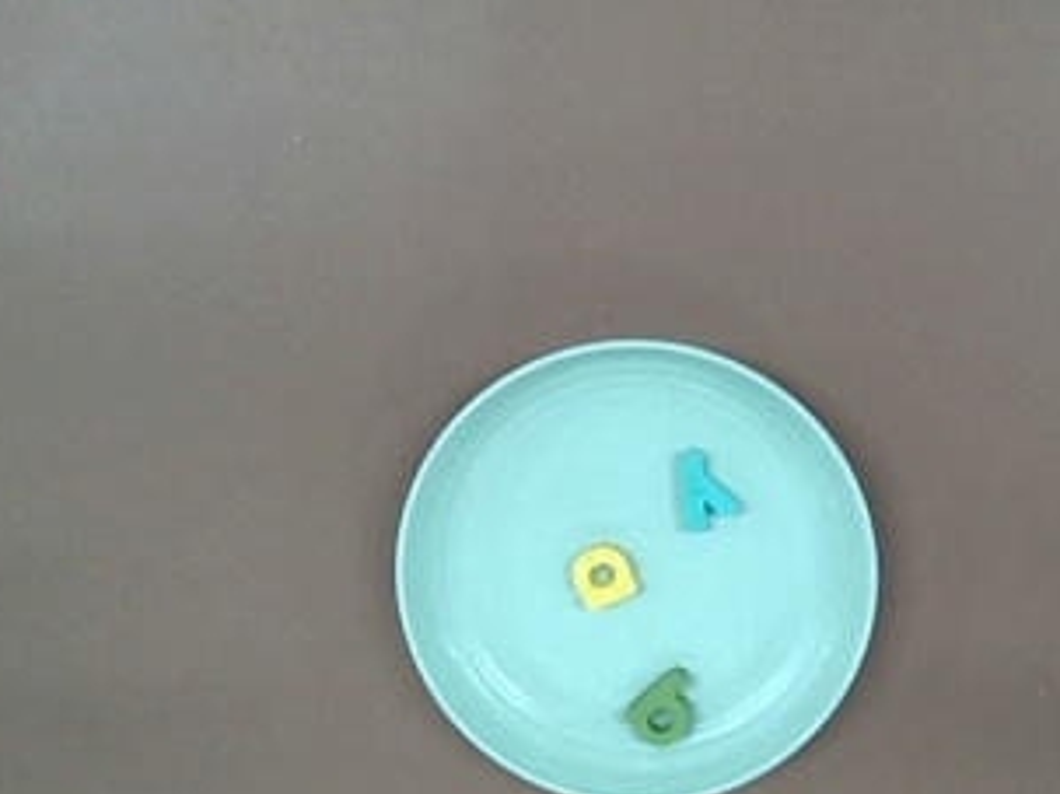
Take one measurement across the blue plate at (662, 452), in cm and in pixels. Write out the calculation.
Actual size ~ 19.8 cm
Edges: (397, 573), (876, 573)
Apparent size = 876 - 397 = 479 px
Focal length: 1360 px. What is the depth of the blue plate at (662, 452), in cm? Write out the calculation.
Depth = focal length * actual size / apparent size = 1360 * 19.8 / 479 = 56.2 cm
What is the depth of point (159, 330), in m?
0.57
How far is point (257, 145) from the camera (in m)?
0.56
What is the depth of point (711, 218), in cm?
55.9
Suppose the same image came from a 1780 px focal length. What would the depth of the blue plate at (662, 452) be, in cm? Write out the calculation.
Depth = focal length * actual size / apparent size = 1780 * 19.8 / 479 = 73.6 cm
